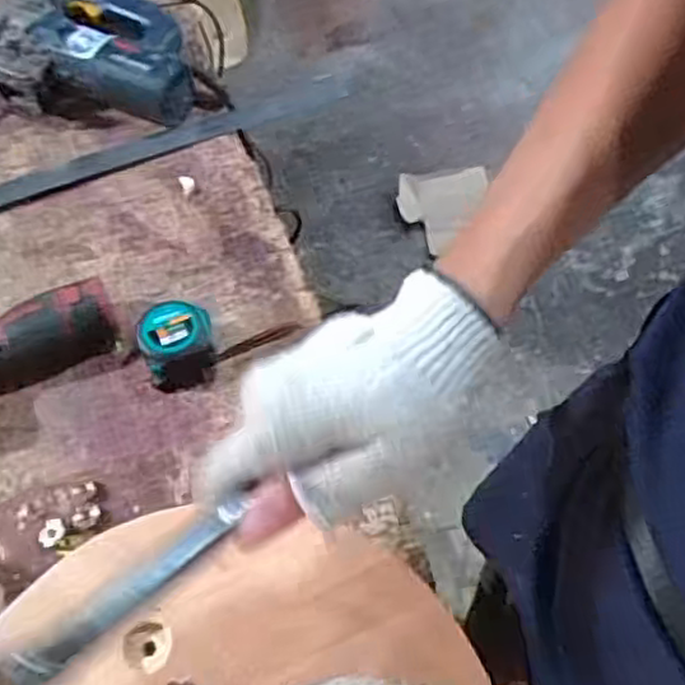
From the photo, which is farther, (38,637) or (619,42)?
(38,637)

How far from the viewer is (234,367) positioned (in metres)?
0.683

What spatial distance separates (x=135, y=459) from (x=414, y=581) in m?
0.269

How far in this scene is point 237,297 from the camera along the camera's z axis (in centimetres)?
71.7

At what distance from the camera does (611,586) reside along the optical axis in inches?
16.26

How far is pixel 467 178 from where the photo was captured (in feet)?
5.347

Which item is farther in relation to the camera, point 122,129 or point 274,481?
point 122,129

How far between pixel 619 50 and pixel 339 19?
1.642 metres

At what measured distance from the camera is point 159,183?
78.1 centimetres

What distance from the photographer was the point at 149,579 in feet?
1.630

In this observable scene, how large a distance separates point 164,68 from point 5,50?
16.5 cm

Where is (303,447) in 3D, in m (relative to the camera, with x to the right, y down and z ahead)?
(-0.016, 0.043, 0.337)

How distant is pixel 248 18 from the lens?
1.877m

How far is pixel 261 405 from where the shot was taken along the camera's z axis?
0.345 m

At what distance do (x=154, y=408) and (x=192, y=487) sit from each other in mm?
77

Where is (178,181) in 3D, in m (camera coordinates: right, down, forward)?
(-0.158, -0.156, 0.775)

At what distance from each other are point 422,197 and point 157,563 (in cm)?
123.6

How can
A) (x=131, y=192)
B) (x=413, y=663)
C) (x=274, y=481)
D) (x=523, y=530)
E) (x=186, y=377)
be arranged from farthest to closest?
1. (x=131, y=192)
2. (x=186, y=377)
3. (x=523, y=530)
4. (x=413, y=663)
5. (x=274, y=481)

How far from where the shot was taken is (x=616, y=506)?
15.94 inches

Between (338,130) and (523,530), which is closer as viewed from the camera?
(523,530)

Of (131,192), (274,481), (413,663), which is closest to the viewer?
(274,481)

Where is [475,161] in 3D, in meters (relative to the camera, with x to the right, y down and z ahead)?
(0.274, -0.375, 1.660)

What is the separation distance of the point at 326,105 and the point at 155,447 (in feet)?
4.266
